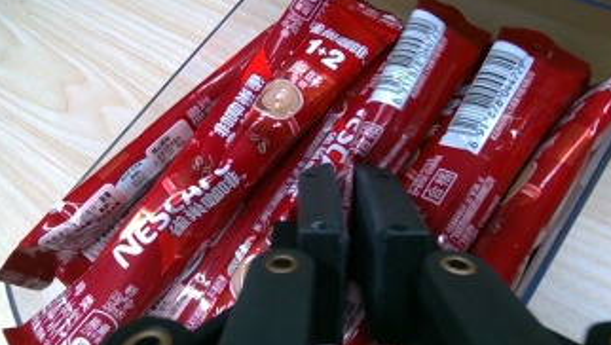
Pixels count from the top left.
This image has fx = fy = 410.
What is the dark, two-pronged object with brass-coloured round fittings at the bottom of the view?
It is your own gripper.
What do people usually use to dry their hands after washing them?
A towel
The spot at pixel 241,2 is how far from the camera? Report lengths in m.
0.264 meters
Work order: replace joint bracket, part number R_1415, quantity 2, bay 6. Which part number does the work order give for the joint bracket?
R_1415
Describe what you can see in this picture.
Red Nescafé coffee sticks lie in a clear-sided container on a light wood-look surface, with dark gripper jaws reaching in from the bottom of the view.
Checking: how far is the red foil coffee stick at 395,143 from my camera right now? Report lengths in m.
0.115 meters
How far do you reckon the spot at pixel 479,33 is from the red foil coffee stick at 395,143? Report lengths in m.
0.043 meters
